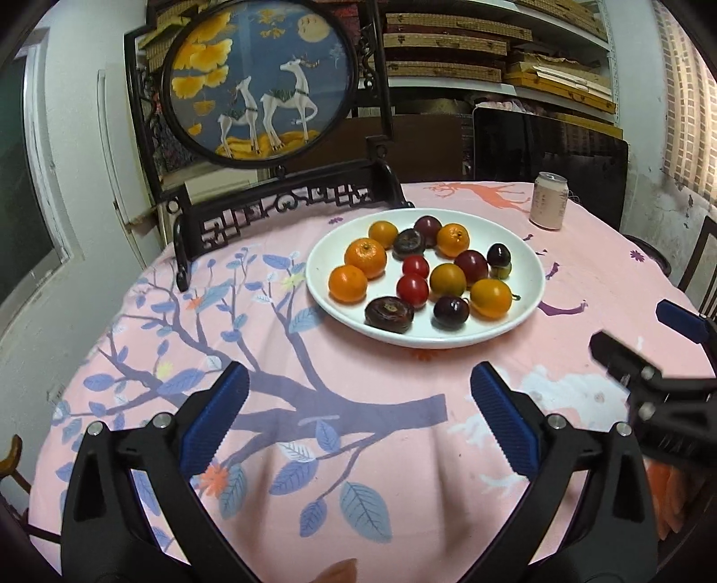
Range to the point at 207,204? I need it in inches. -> 14.6
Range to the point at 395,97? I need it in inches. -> 39.4
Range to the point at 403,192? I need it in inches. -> 21.4
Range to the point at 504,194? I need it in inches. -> 20.4
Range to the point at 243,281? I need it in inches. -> 13.1
